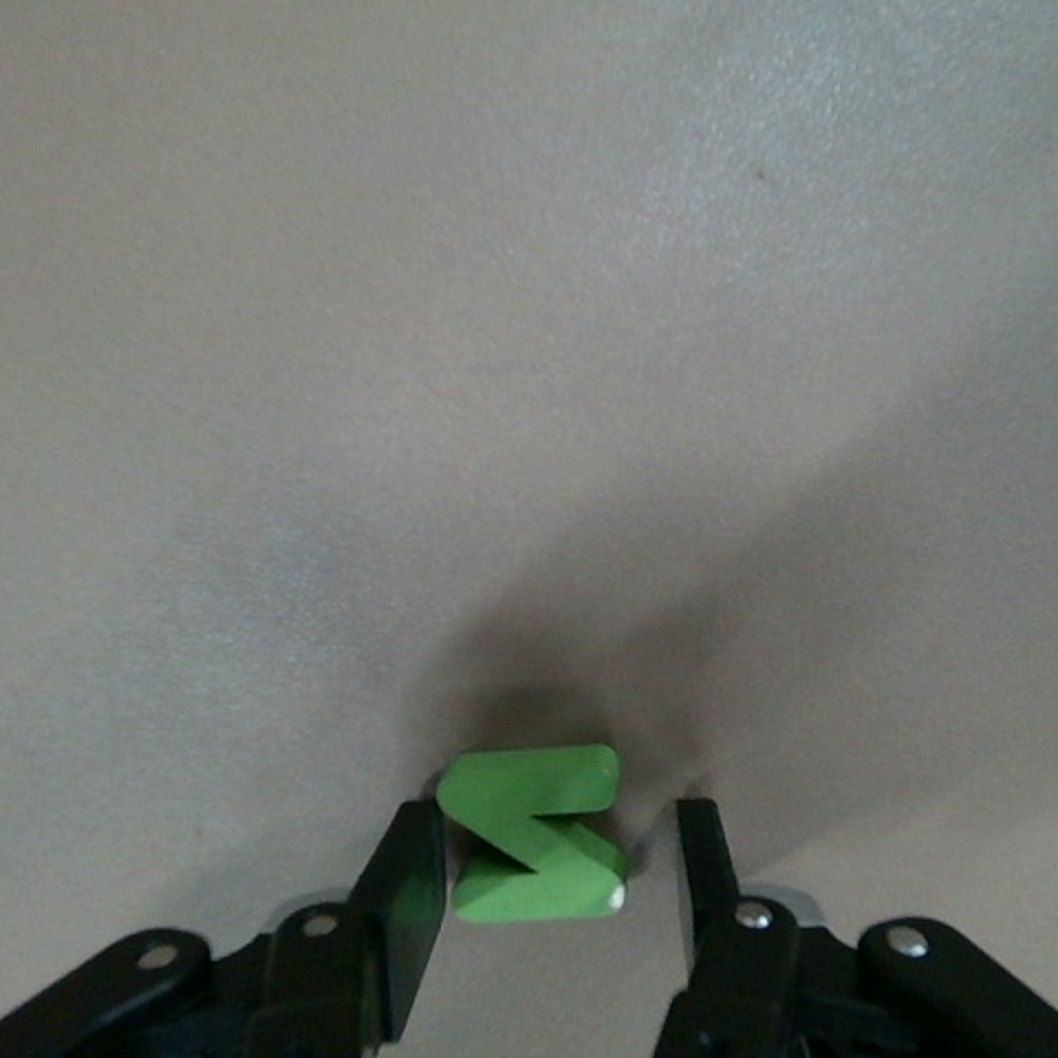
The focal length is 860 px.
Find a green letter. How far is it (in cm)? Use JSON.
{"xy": [536, 834], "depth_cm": 14.9}
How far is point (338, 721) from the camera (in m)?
0.16
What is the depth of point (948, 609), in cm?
15.0
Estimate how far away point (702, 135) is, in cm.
13.8
